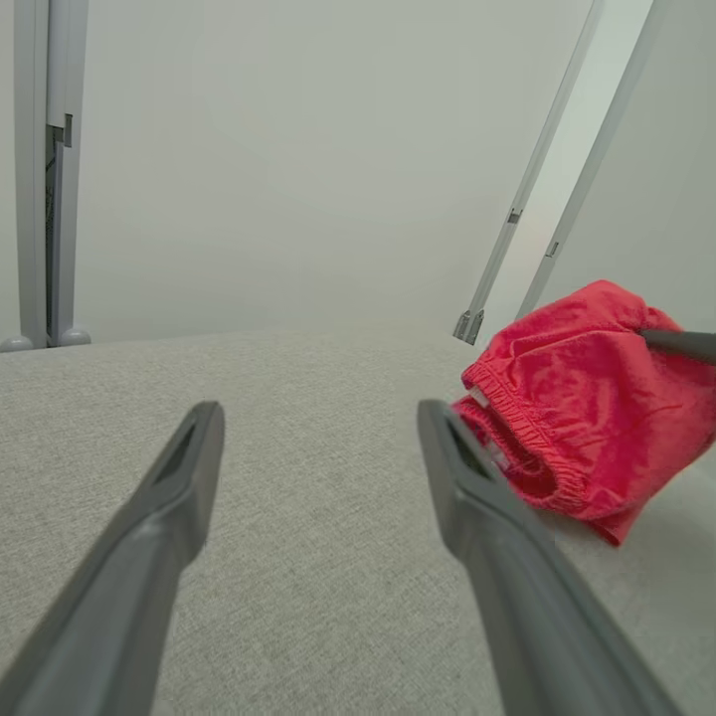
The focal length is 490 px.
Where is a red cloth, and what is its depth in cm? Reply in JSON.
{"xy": [604, 411], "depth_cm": 31.1}
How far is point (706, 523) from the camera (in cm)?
36.5
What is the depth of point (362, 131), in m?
0.812
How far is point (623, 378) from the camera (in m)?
0.311
